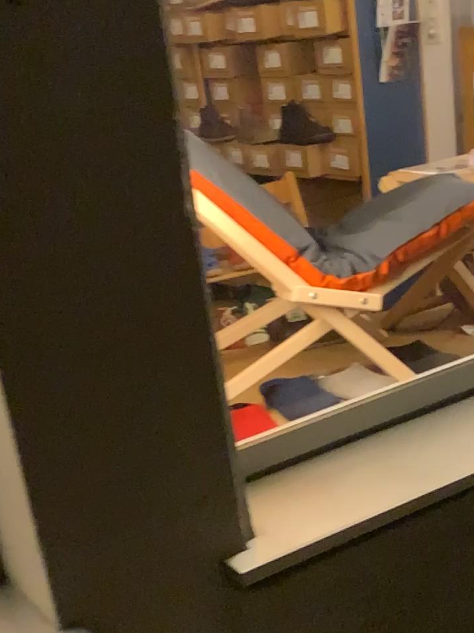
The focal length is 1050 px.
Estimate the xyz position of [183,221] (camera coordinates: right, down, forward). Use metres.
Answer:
(-0.08, -0.14, 1.62)

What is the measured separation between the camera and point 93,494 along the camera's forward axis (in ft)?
5.29

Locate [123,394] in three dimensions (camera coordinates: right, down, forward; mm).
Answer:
(-173, 120, 1612)

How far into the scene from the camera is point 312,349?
7.98 feet

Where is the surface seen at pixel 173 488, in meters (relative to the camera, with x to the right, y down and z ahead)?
(-0.10, 0.28, 1.69)

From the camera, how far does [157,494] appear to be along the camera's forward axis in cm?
168

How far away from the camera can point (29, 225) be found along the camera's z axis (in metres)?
1.49

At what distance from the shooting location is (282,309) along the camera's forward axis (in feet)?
7.72

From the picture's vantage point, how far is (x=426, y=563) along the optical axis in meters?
1.95

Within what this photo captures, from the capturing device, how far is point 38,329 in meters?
1.52

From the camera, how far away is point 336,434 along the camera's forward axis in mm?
2090

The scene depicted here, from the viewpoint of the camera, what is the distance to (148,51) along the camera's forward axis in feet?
5.04
